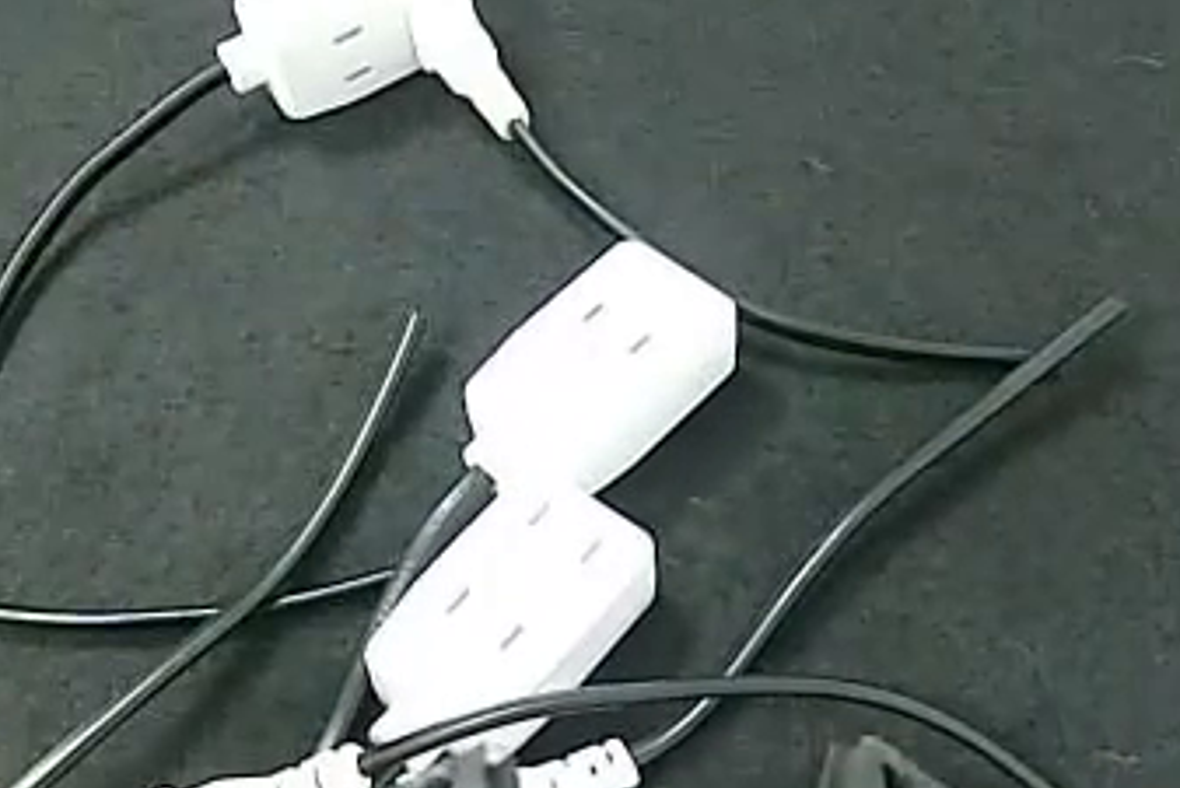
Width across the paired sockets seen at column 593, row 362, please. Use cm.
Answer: Probably around 3.3 cm.
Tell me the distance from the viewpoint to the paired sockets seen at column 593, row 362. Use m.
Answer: Estimated at 0.290 m.
